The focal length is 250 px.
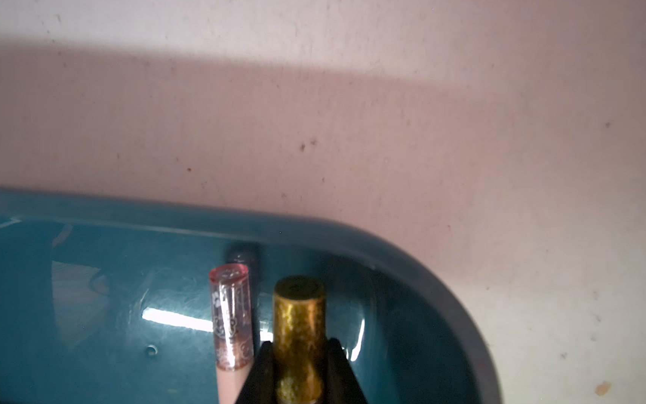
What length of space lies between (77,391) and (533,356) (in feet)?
0.78

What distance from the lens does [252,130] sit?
115 millimetres

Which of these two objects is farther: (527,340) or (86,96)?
(527,340)

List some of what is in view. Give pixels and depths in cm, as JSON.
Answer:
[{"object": "glittery gold cylindrical lipstick tube", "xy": [298, 313], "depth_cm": 8.0}]

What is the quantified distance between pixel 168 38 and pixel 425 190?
0.13 meters

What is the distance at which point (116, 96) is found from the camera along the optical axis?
0.11 m

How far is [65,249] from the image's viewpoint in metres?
0.12

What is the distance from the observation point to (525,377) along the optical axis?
0.13 m

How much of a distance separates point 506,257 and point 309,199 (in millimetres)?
97

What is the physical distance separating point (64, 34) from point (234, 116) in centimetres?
8.2

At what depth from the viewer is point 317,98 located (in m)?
0.12

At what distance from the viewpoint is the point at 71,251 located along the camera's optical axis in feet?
0.38

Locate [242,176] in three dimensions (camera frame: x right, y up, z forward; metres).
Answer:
(-0.038, 0.011, 0.117)

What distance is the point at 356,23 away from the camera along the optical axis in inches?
4.43

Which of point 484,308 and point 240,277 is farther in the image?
point 484,308

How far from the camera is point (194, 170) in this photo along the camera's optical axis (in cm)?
11.5

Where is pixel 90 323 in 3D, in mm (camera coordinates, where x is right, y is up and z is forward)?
(-119, -58, 121)
